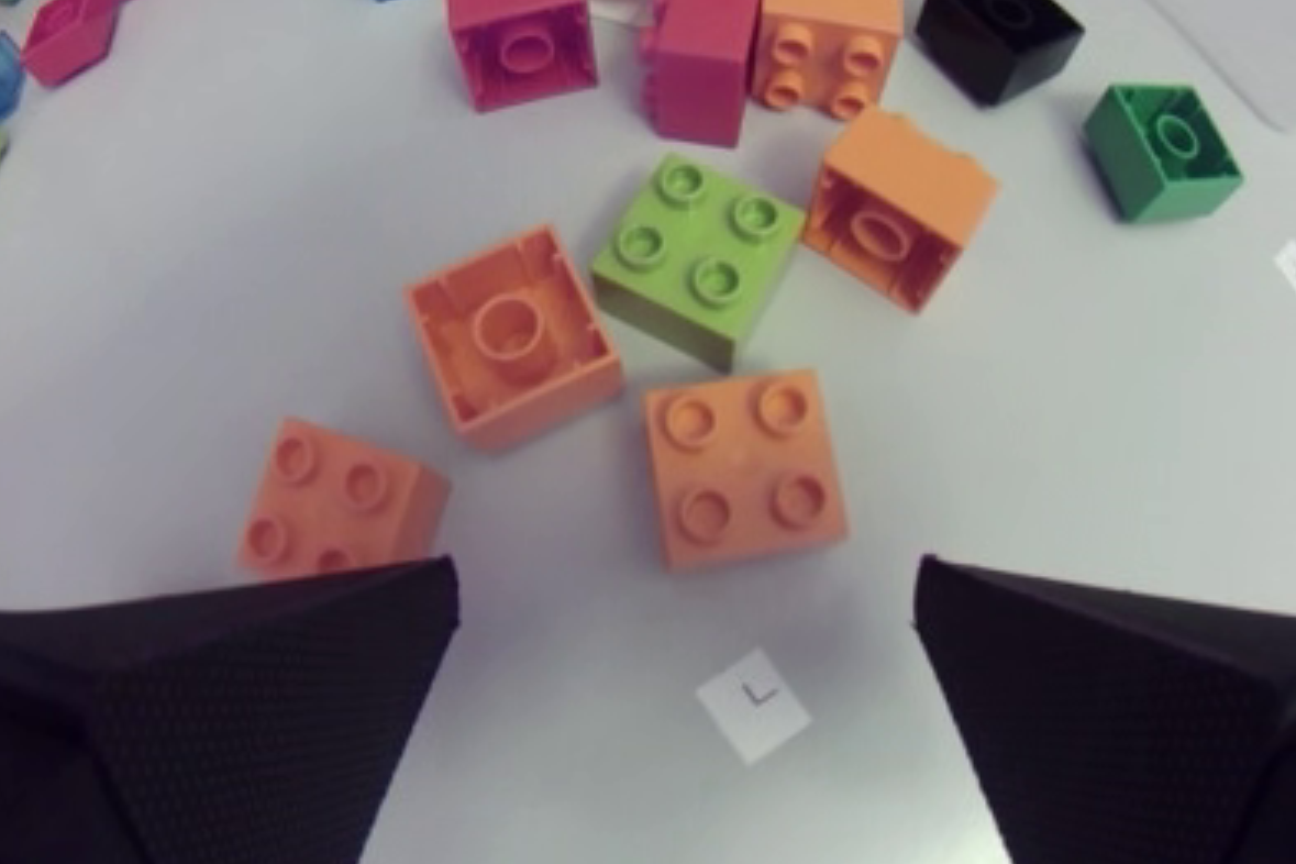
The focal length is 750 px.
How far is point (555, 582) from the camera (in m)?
0.139
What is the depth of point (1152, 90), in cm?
15.7
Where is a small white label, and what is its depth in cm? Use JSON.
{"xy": [753, 704], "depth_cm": 13.2}
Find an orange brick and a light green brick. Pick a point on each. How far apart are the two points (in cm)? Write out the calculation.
Orange brick: at (743, 466), depth ≈ 12.7 cm
Light green brick: at (700, 248), depth ≈ 14.1 cm
Offset across the image ≈ 4.0 cm
Depth offset = 14.1 - 12.7 = 1.4 cm
Total distance = √(offset across the image² + depth offset²) = √(4.0² + 1.4²) = 4.2 cm
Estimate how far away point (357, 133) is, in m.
0.174
